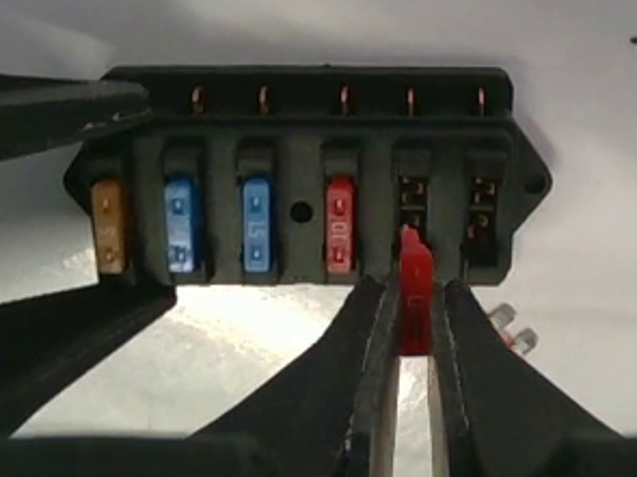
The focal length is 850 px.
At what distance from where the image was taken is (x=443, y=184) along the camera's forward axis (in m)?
0.184

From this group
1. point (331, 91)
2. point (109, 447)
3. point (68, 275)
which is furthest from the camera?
point (68, 275)

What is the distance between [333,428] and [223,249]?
11.7 centimetres

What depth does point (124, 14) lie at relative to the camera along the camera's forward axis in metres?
0.198

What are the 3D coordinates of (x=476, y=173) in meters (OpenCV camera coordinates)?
(0.034, -0.014, 0.180)

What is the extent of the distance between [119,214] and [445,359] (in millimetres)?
107

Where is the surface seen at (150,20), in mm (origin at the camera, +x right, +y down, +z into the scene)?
(-38, -50, 198)

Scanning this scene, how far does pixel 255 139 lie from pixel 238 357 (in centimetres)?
7.1

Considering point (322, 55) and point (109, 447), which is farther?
point (322, 55)

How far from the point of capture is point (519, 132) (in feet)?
0.631

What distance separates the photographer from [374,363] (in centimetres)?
10.3

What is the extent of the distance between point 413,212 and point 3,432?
0.300 feet

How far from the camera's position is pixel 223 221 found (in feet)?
0.634

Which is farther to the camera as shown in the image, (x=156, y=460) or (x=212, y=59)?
(x=212, y=59)

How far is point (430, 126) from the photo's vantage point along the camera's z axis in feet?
0.593

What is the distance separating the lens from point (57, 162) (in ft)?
0.702

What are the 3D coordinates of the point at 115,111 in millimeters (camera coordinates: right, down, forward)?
(-41, -26, 179)

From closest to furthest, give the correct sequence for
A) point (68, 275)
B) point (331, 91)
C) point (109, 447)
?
1. point (109, 447)
2. point (331, 91)
3. point (68, 275)

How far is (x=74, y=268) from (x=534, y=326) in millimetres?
119

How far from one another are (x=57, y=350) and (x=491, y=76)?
10.8 cm

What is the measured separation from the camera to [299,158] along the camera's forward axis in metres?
0.185

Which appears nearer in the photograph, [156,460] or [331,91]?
[156,460]

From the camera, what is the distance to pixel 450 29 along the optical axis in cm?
19.2
